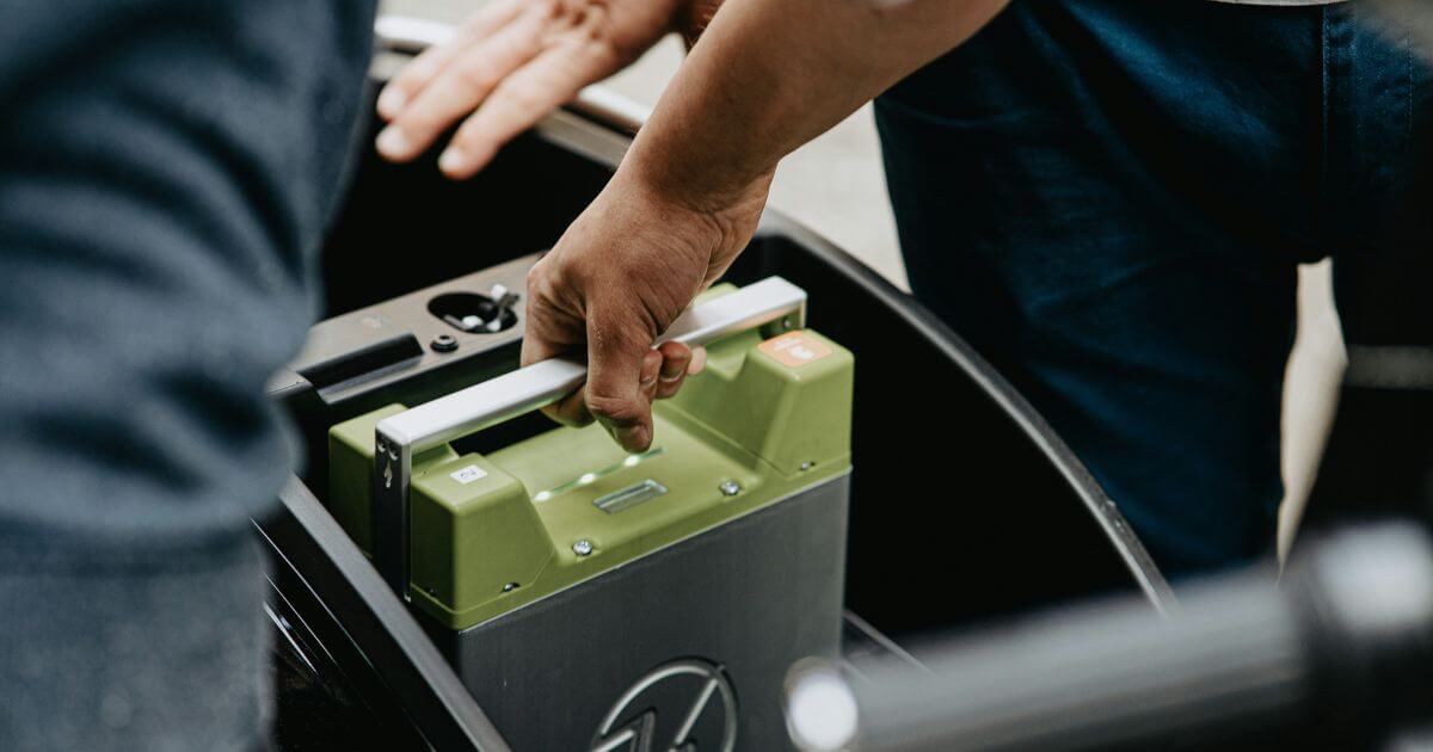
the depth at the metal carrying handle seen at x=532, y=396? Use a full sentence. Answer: The camera sees the metal carrying handle seen at x=532, y=396 at a depth of 106.8 centimetres.
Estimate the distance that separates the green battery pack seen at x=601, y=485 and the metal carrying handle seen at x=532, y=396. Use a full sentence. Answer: Measured in 3D, the distance from the green battery pack seen at x=601, y=485 to the metal carrying handle seen at x=532, y=396 is 6.9 centimetres.
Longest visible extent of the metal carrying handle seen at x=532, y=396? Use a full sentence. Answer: Based on the photo, the length of the metal carrying handle seen at x=532, y=396 is estimated at 20.4 centimetres.
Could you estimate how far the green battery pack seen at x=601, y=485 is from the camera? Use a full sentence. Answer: The range from the camera to the green battery pack seen at x=601, y=485 is 111.7 centimetres.
